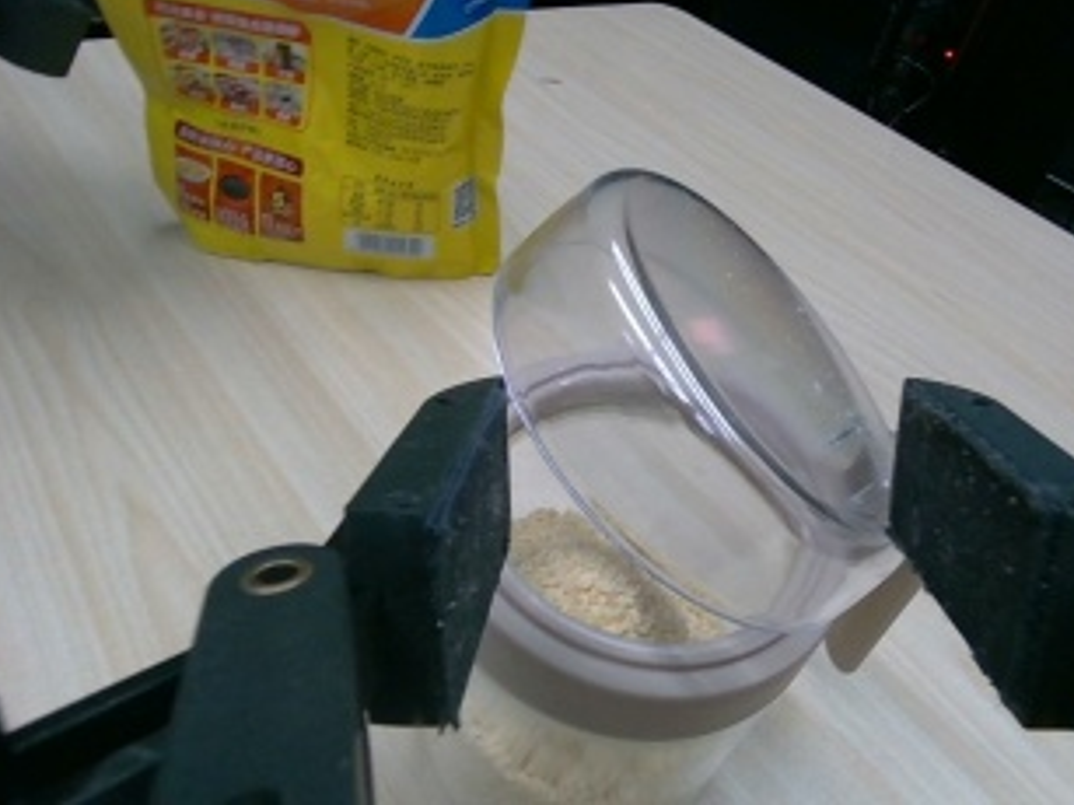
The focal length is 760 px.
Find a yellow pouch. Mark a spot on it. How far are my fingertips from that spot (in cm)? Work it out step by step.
Where the fingertips would meet: pixel (694, 443), depth: about 11.2 cm
Yellow pouch: pixel (323, 71), depth: about 25.7 cm
Forward = object depth - fingertip depth = 25.7 - 11.2 = 14.5 cm
Right of the fingertips: about -11.5 cm
Down from the fingertips: about -11.6 cm
Distance = sqrt(forward^2 + right^2 + down^2) = sqrt(14.5^2 + (-11.5)^2 + (-11.6)^2) = 21.8 cm
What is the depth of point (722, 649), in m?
0.113
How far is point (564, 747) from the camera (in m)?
0.129
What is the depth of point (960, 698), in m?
0.232
